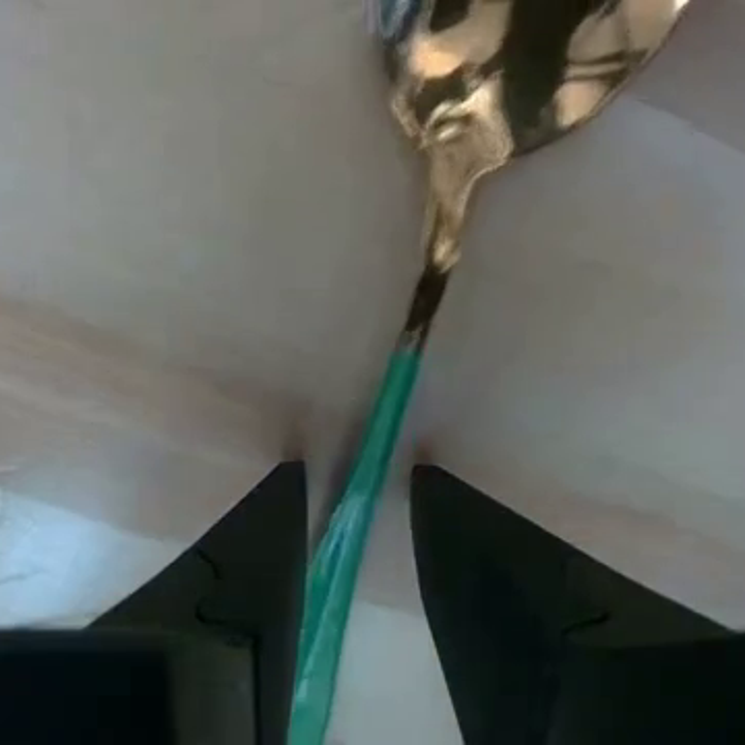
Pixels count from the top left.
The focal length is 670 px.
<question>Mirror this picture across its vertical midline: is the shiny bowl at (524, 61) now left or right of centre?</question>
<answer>Left</answer>
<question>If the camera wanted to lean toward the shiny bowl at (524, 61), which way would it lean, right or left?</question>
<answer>Right</answer>
